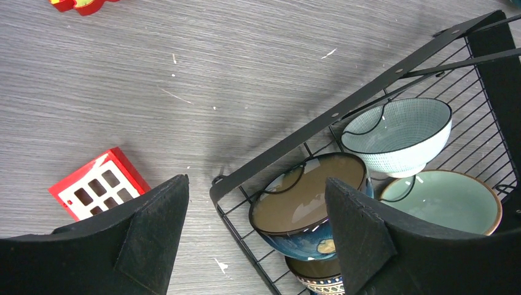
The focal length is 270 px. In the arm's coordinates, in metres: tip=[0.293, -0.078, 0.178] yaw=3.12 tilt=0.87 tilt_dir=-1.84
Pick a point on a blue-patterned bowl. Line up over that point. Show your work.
Blue-patterned bowl: at (288, 213)
Where the gripper would land: (217, 159)
Error right in the picture ≈ 0.053 m
Error up in the picture ≈ -0.044 m
Picture right, in the arm's axes = (cos(yaw), sin(yaw)) = (cos(3.12), sin(3.12)) = (-1.000, 0.022)
Picture up, in the arm's axes = (-sin(yaw), cos(yaw)) = (-0.022, -1.000)
Move = error right · picture right + error up · picture up = 0.053 · (-1.000, 0.022) + (-0.044) · (-0.022, -1.000) = (-0.052, 0.045) m
New position = tip + move = (0.293, -0.078) + (-0.052, 0.045) = (0.241, -0.033) m
Length of the move = √((-0.052)² + 0.045²) = 0.069 m
Already lined up (within 0.02 m)? 0.069 ≥ 0.02, so no
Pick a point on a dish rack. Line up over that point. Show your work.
Dish rack: at (467, 76)
Where the gripper would land: (217, 159)
Error right in the picture ≈ 0.373 m
Error up in the picture ≈ 0.119 m
Picture right, in the arm's axes = (cos(yaw), sin(yaw)) = (cos(3.12), sin(3.12)) = (-1.000, 0.022)
Picture up, in the arm's axes = (-sin(yaw), cos(yaw)) = (-0.022, -1.000)
Move = error right · picture right + error up · picture up = 0.373 · (-1.000, 0.022) + 0.119 · (-0.022, -1.000) = (-0.376, -0.111) m
New position = tip + move = (0.293, -0.078) + (-0.376, -0.111) = (-0.083, -0.189) m
Length of the move = √((-0.376)² + (-0.111)²) = 0.392 m
Already lined up (within 0.02 m)? 0.392 ≥ 0.02, so no
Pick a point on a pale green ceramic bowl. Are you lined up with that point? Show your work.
Pale green ceramic bowl: at (451, 200)
Where the gripper would land: (217, 159)
Error right in the picture ≈ 0.264 m
Error up in the picture ≈ -0.047 m
Picture right, in the arm's axes = (cos(yaw), sin(yaw)) = (cos(3.12), sin(3.12)) = (-1.000, 0.022)
Picture up, in the arm's axes = (-sin(yaw), cos(yaw)) = (-0.022, -1.000)
Move = error right · picture right + error up · picture up = 0.264 · (-1.000, 0.022) + (-0.047) · (-0.022, -1.000) = (-0.263, 0.053) m
New position = tip + move = (0.293, -0.078) + (-0.263, 0.053) = (0.030, -0.025) m
Length of the move = √((-0.263)² + 0.053²) = 0.268 m
Lined up (within 0.02 m)? 0.268 ≥ 0.02, so no
